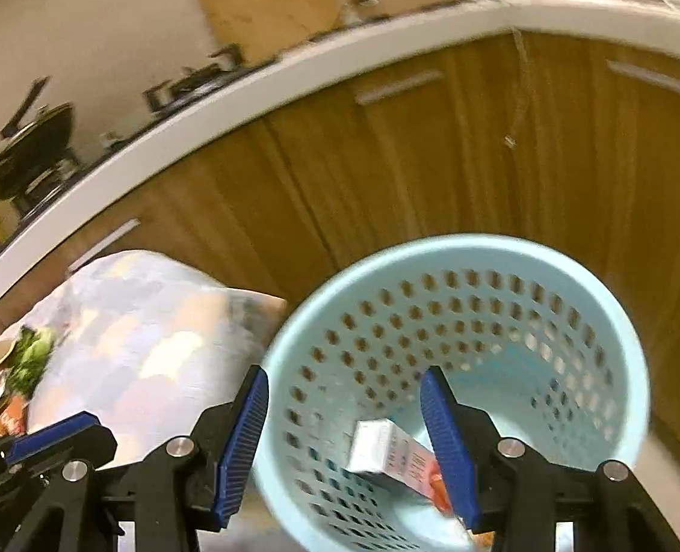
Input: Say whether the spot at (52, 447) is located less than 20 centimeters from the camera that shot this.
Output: yep
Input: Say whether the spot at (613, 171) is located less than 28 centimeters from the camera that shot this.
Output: nope
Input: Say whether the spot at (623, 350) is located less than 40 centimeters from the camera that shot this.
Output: yep
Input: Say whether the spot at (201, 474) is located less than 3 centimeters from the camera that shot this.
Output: nope
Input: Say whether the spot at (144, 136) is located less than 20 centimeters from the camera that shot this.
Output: nope
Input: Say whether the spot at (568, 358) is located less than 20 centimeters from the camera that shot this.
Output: nope
